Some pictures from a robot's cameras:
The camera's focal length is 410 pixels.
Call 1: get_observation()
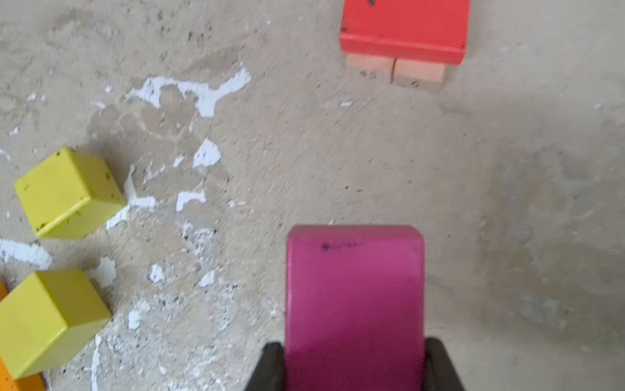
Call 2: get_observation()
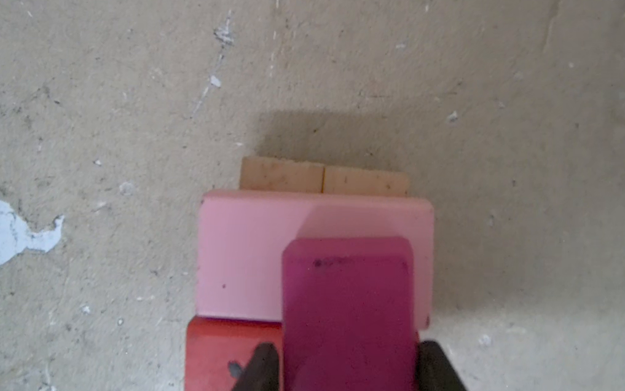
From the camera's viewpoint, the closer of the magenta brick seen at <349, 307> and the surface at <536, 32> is the magenta brick seen at <349, 307>.
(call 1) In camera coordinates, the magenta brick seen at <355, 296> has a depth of 8.8 centimetres.
